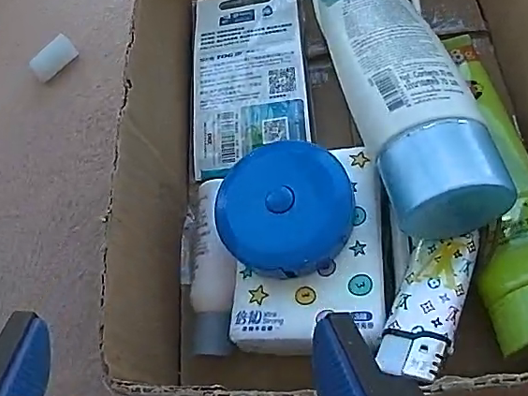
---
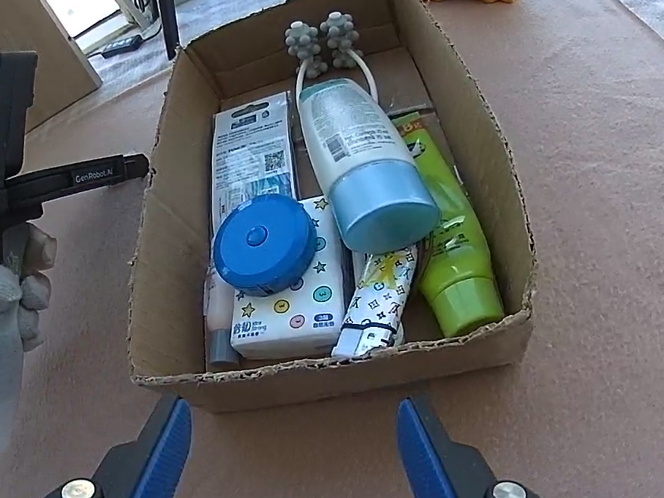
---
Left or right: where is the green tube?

Right.

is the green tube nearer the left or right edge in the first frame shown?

Right.

